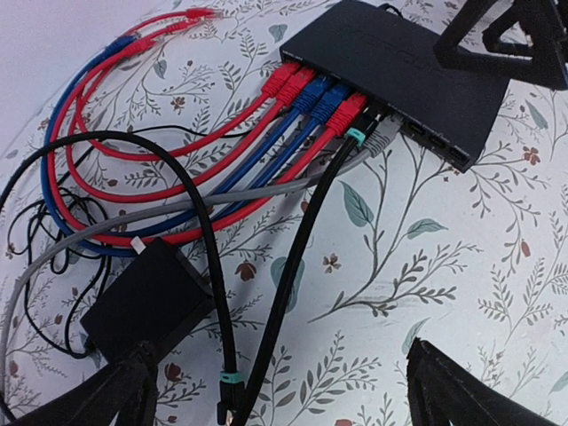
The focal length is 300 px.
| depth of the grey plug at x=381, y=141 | 18 centimeters |
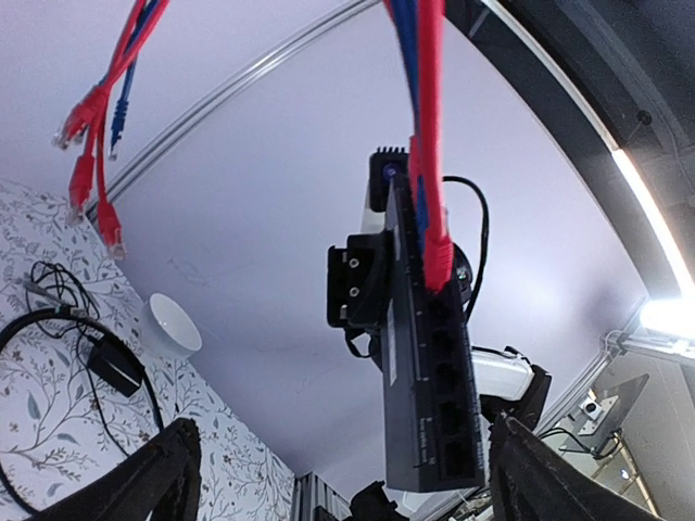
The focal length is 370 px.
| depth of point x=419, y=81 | 9 centimeters |
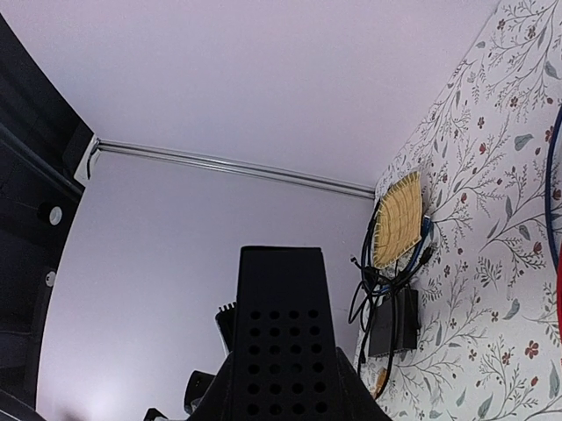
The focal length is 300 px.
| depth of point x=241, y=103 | 64 centimeters |
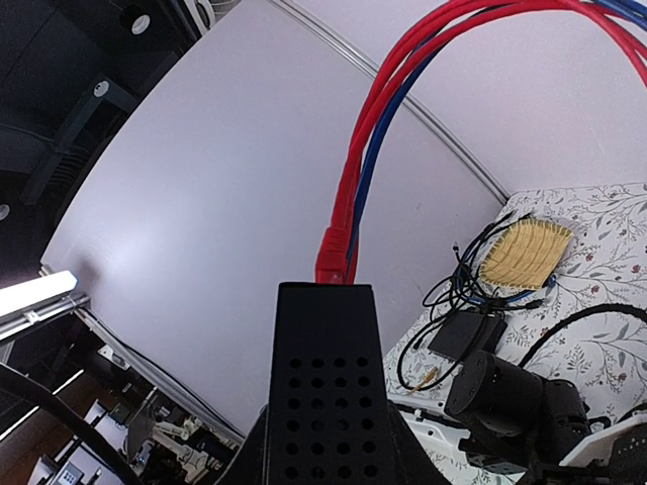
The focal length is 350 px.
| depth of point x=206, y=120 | 81 centimeters |
